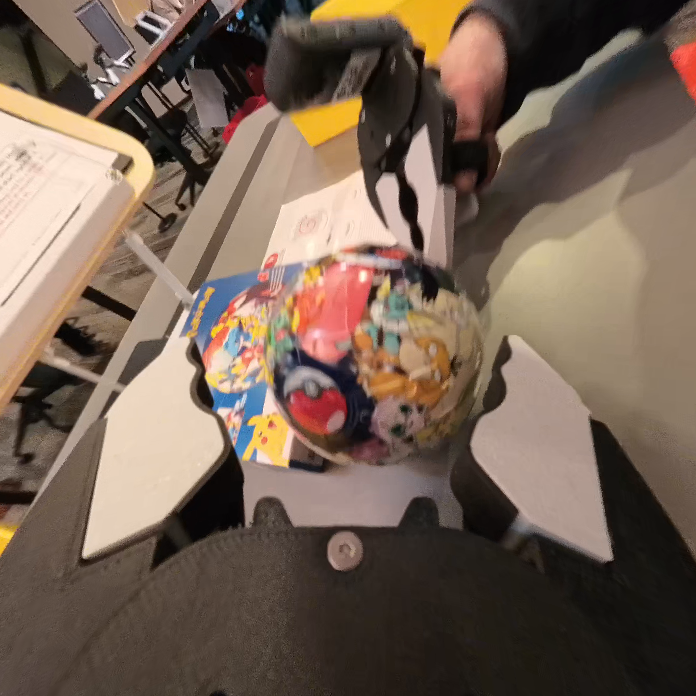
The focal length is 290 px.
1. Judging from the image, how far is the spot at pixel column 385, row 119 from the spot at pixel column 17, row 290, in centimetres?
approx. 30.4 centimetres
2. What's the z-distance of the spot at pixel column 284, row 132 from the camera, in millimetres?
approx. 607 millimetres
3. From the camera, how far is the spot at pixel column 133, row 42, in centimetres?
approx. 350.0 centimetres
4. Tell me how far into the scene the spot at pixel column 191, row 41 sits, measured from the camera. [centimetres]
approx. 201.0 centimetres
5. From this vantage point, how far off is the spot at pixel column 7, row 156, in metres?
approx. 0.267 metres
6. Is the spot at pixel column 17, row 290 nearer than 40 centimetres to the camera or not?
yep
